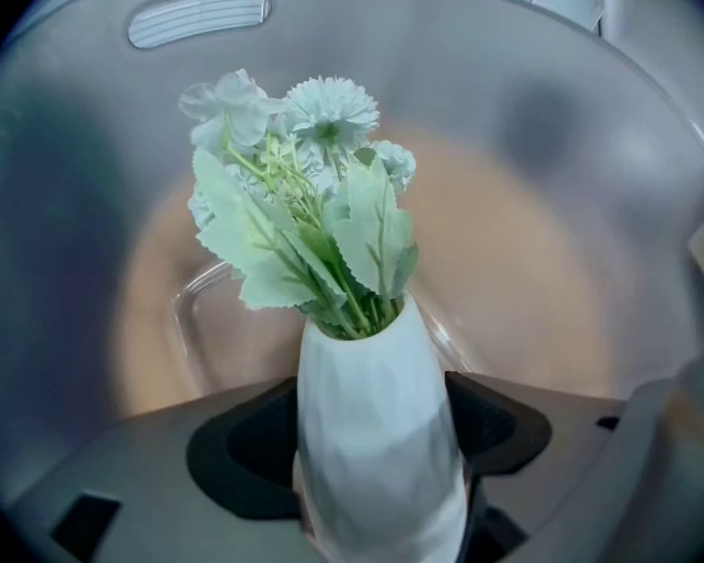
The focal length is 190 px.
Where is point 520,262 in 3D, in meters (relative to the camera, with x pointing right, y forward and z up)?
(0.239, 0.214, 0.027)

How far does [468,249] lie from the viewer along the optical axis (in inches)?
9.67

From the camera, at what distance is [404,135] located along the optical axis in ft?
1.487

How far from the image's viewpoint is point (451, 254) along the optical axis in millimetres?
246

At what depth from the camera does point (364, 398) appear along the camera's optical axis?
2.48 inches

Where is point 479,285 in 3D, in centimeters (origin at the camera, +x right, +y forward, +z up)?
(16.5, 21.8, -0.5)

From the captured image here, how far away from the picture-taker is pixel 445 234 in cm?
26.4

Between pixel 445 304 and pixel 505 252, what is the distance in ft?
0.432

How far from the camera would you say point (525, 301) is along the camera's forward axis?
0.190 m

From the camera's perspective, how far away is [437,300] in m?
0.219

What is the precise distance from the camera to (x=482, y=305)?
0.205 meters

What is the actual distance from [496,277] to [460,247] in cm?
6.7

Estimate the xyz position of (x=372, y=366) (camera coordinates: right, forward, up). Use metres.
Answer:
(0.007, 0.066, -0.031)

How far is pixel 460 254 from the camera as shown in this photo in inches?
9.59
